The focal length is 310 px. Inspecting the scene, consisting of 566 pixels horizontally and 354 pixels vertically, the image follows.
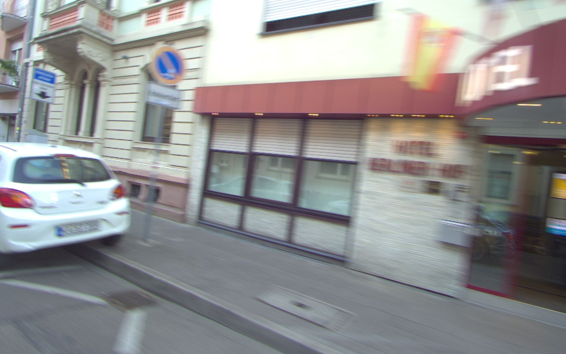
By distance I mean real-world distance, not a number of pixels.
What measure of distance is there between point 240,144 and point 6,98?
1346cm

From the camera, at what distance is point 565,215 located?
4.84 meters

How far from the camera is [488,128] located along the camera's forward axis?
14.5 feet

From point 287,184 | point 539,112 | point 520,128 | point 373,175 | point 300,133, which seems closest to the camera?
point 539,112

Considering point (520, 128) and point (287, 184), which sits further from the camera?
point (287, 184)

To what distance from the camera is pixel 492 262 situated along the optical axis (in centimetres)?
886

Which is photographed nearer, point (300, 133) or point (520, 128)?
point (520, 128)

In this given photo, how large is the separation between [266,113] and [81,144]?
748 centimetres

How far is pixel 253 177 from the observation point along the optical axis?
6.60 meters

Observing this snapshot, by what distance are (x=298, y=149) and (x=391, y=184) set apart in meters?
1.87

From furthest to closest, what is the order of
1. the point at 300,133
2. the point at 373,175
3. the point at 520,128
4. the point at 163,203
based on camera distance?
1. the point at 163,203
2. the point at 300,133
3. the point at 373,175
4. the point at 520,128

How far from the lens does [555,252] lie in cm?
586

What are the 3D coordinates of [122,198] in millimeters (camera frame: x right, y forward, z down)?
(-2428, 4658, 310)

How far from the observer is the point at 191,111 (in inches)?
298

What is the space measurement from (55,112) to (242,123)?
8.76 metres

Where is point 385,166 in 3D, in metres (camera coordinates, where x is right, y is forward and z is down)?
(1.66, 5.06, -0.17)

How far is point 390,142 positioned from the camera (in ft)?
16.6

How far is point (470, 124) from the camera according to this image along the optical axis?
4438 millimetres

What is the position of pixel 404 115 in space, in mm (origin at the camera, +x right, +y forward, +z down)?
(1898, 4893, -929)

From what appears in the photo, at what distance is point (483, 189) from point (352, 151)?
2.05 m

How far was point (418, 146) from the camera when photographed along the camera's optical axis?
15.9ft

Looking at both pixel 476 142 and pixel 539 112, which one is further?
pixel 476 142

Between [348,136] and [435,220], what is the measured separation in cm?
194
